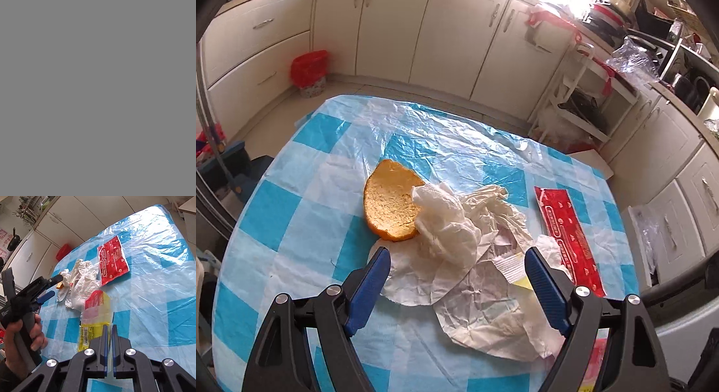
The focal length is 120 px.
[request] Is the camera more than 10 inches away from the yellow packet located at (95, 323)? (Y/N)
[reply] N
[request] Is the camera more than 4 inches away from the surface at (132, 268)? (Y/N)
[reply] Y
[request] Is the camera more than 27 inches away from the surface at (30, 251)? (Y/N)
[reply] Y
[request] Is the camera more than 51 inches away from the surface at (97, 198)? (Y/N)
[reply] N
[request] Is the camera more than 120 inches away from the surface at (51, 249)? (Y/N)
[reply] N
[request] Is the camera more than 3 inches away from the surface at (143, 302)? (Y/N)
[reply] Y
